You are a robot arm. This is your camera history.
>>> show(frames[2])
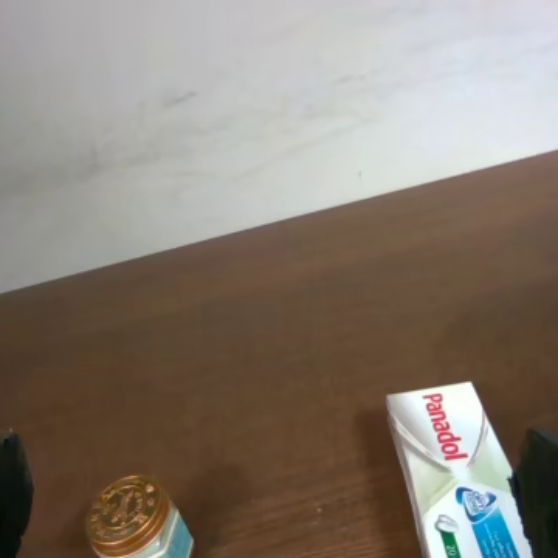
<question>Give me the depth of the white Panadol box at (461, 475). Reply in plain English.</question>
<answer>The white Panadol box at (461, 475) sits about 24.2 cm away.</answer>
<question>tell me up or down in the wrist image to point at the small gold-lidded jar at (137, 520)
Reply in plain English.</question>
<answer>Needs to go down.</answer>
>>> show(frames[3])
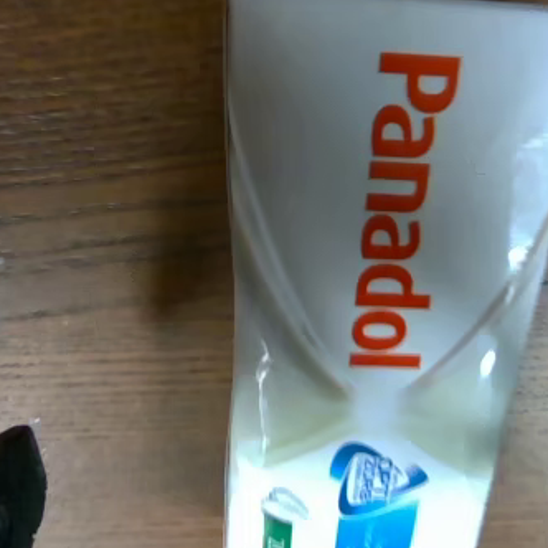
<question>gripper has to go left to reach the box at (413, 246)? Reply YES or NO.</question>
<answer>NO</answer>
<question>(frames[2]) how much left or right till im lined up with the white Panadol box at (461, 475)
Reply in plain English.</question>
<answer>8.9 cm right or so.</answer>
